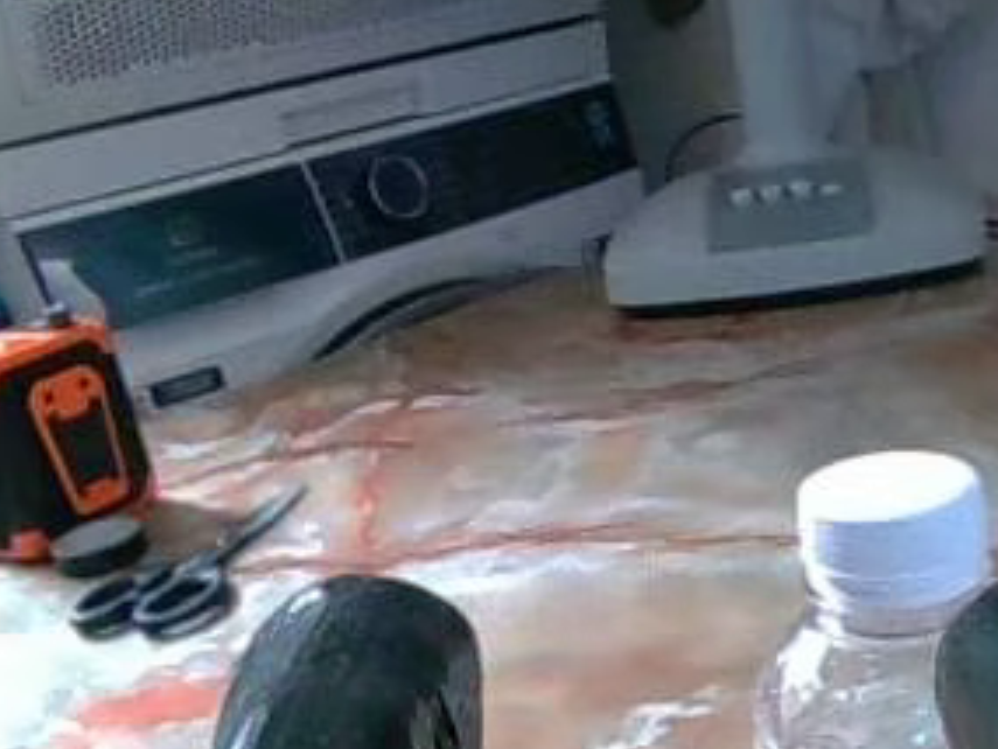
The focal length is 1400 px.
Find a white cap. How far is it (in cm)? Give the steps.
Pixel: (894, 526)
Endpoints: (800, 530), (985, 530)
Size in the image = 985 − 800 = 185 px
Actual size ≈ 2.9 cm
Depth = focal length × actual size ÷ size in the image = 1400 × 2.9 ÷ 185 = 21.9 cm
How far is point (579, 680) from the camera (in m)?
0.461
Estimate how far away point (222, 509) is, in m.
0.672
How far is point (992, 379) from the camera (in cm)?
65.9
